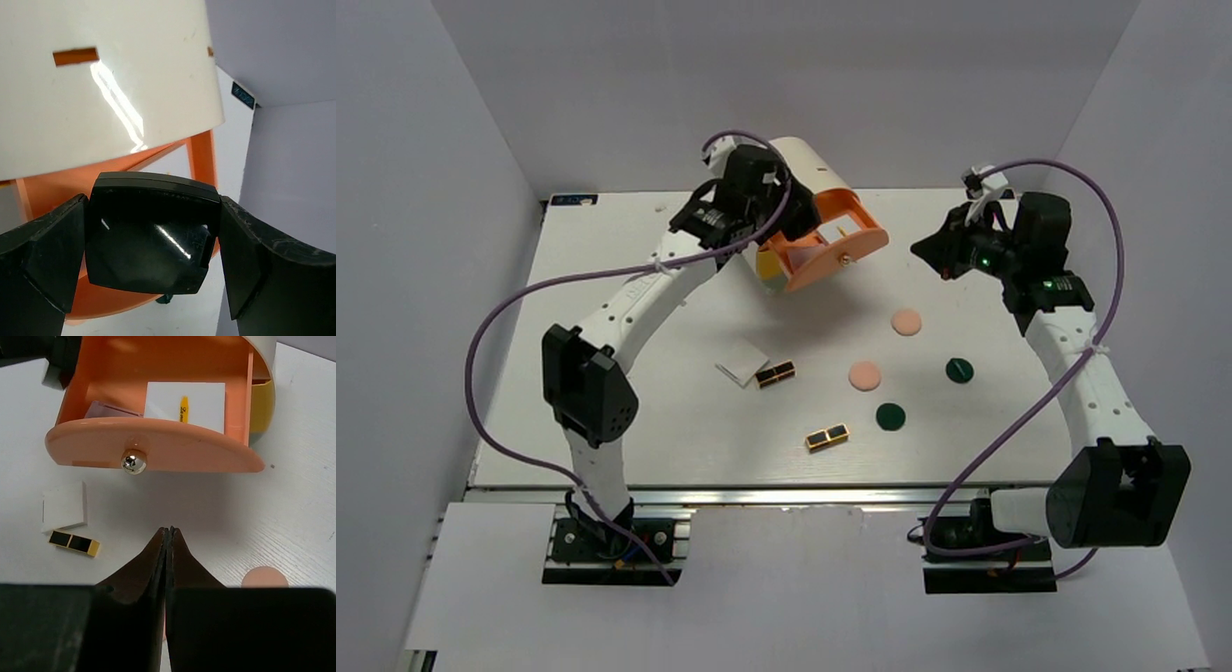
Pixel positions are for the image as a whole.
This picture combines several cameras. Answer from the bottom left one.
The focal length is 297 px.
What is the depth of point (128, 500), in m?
0.475
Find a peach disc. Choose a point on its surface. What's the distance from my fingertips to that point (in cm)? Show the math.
Where the fingertips would meet: at (169, 535), depth ≈ 14.9 cm
Peach disc: at (265, 578), depth ≈ 38.2 cm
Ahead = object depth - fingertip depth = 38.2 - 14.9 = 23.3 cm
Right of the fingertips ≈ 11.4 cm
Down from the fingertips ≈ 8.2 cm
Straight-line distance = sqrt(ahead^2 + right^2 + down^2) = sqrt(23.3^2 + 11.4^2 + 8.2^2) = 27.2 cm
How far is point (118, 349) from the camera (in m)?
0.335
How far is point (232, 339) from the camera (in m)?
0.299
